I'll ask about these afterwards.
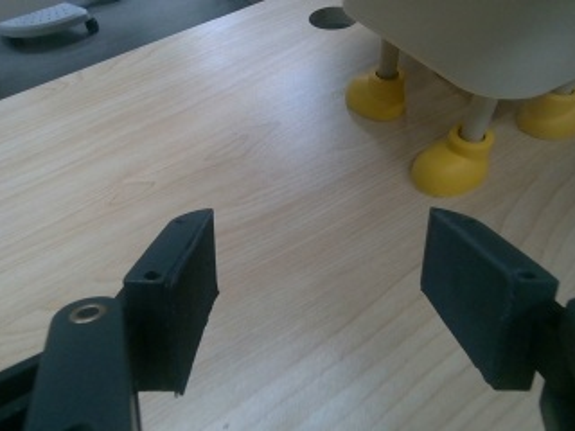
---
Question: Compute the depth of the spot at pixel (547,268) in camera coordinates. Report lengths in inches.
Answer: 7.9

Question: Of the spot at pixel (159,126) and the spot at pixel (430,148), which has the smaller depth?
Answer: spot at pixel (430,148)

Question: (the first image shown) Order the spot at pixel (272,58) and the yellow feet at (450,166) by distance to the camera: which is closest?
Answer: yellow feet at (450,166)

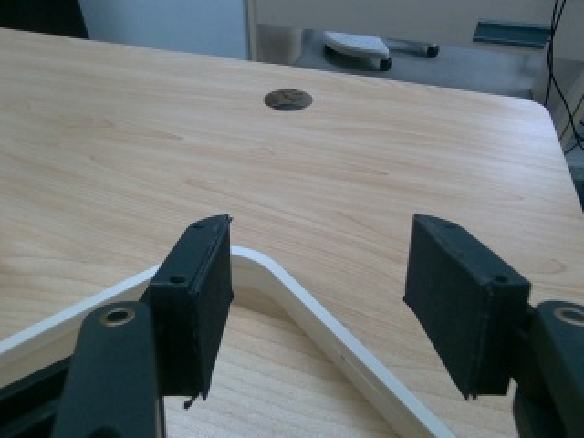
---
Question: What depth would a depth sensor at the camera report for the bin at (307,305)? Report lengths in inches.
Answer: 7.3

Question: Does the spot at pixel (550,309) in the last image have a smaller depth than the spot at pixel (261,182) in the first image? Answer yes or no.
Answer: yes

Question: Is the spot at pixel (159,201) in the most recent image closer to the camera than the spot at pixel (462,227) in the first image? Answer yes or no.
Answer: no

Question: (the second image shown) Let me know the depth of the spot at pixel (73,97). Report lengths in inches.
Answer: 15.8

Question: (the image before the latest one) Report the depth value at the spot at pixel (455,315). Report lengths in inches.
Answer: 3.5

